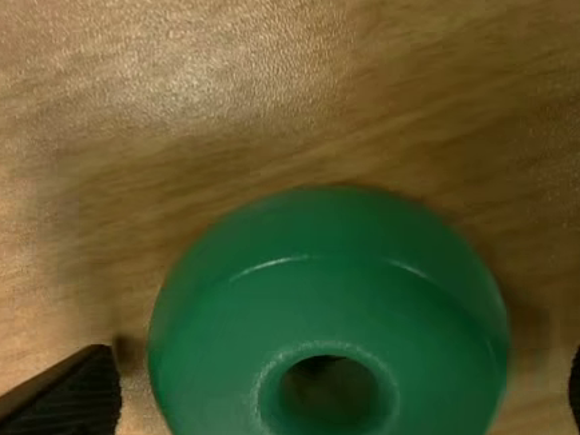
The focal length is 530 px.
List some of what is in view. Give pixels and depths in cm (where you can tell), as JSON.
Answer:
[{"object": "table", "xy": [177, 27], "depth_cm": 7.6}, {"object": "dark green ring", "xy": [329, 311]}]

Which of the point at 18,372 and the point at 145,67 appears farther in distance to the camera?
the point at 18,372

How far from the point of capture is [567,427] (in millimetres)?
104

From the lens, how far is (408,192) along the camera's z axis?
84 millimetres

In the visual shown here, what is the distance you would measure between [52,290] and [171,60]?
0.048 meters

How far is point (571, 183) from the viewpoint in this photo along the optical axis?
0.267ft

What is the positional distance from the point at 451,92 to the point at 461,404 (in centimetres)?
4.7

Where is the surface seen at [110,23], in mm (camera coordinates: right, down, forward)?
(-26, -28, 77)

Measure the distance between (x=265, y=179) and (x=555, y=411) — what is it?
0.076 metres

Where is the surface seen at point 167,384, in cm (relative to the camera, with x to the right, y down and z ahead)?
(-1.8, 2.5, 8.1)

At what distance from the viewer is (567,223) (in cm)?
8.5

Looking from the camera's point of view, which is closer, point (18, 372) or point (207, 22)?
point (207, 22)

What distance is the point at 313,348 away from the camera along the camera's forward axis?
75 millimetres

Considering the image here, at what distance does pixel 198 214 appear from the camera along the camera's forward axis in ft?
0.292

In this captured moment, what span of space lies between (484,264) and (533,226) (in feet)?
0.043

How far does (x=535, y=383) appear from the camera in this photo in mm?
100

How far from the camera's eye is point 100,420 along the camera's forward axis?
3.07 inches
